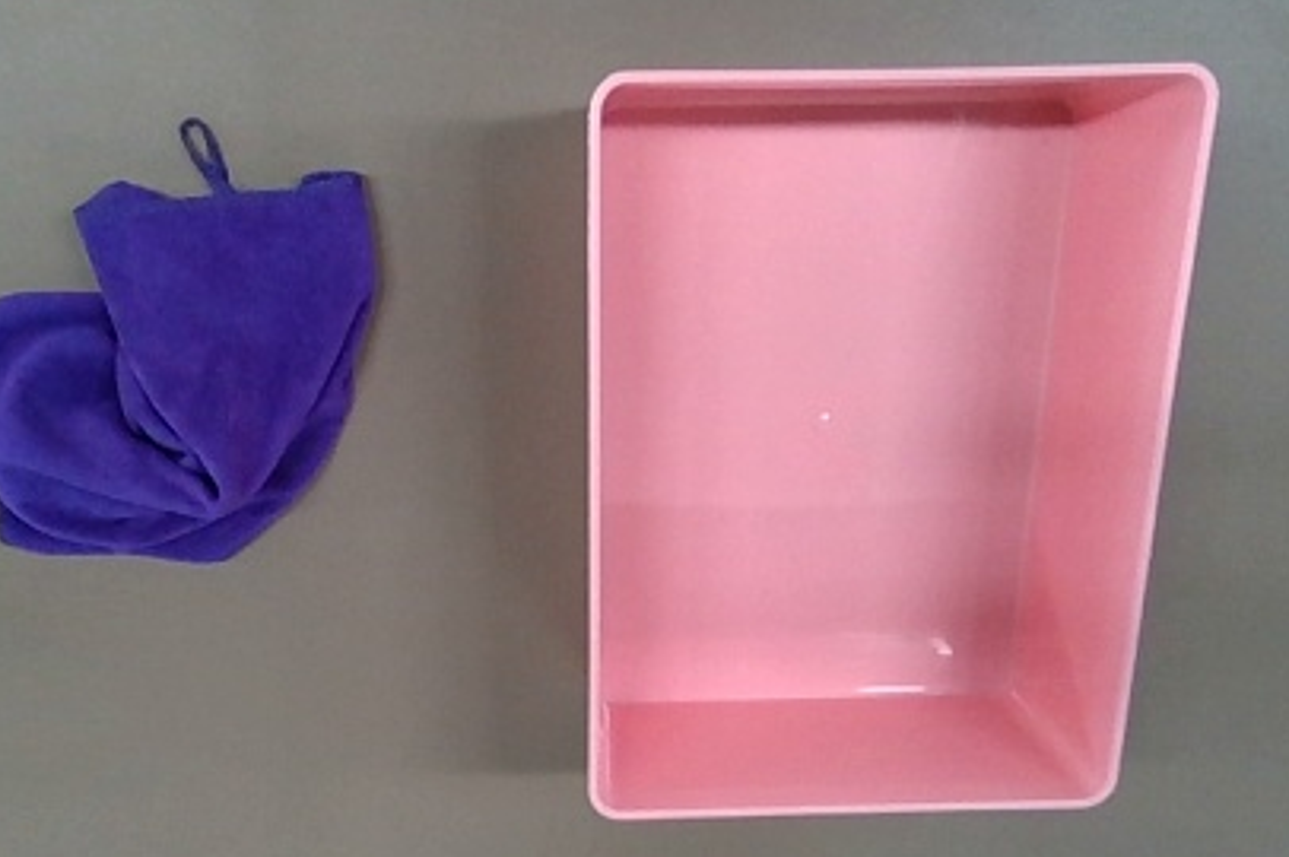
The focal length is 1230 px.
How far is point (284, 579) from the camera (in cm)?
63.1
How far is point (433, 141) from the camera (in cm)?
56.5
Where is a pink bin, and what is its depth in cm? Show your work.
Location: (887, 312)
Opposite edges: (592, 441), (1163, 441)
Apparent size = 1163 − 592 = 571 px
Actual size ≈ 25.0 cm
Depth = focal length × actual size / apparent size = 1230 × 25.0 / 571 = 53.9 cm
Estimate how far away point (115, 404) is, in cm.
58.2
